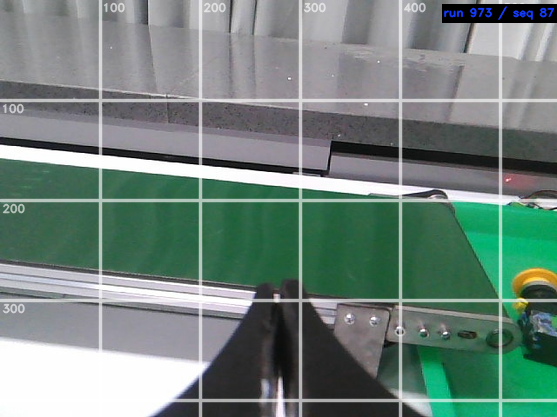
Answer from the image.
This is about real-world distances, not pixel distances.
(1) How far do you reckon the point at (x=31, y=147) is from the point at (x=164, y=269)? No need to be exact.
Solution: Approximately 17 inches.
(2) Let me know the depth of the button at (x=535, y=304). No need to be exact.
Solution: Approximately 14 inches.
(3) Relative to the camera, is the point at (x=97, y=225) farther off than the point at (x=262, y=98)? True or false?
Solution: False.
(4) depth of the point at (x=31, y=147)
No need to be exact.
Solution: Approximately 24 inches.
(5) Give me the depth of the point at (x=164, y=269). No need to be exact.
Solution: Approximately 11 inches.
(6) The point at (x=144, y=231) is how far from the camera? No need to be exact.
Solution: Approximately 13 inches.
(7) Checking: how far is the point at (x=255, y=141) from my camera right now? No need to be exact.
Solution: Approximately 23 inches.
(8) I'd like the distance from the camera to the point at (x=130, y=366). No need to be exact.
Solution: Approximately 12 inches.
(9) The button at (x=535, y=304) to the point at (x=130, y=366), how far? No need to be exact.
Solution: Approximately 12 inches.
